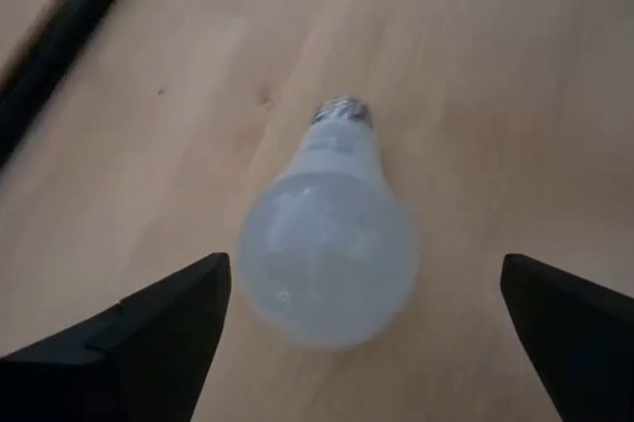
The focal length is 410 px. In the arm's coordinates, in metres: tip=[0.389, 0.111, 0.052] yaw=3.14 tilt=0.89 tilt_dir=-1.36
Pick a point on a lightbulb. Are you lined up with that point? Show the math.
Lightbulb: at (325, 254)
Spot straight below the gripper: (388, 314)
Gap right in the picture ~ -0.012 m
Gap up in the picture ~ 0.007 m
Picture right, in the arm's axes = (cos(yaw), sin(yaw)) = (cos(3.14), sin(3.14)) = (-1.000, 0.002)
Picture up, in the arm's axes = (-sin(yaw), cos(yaw)) = (-0.002, -1.000)
Move = gap right * picture right + gap up * picture up = -0.012 * (-1.000, 0.002) + 0.007 * (-0.002, -1.000) = (0.012, -0.007) m
Target = tip + move = (0.389, 0.111) + (0.012, -0.007) = (0.401, 0.104) m
Distance to move = sqrt(0.012**2 + (-0.007)**2) = 0.014 m
Lined up (within 0.02 m)? 0.014 < 0.02, so yes
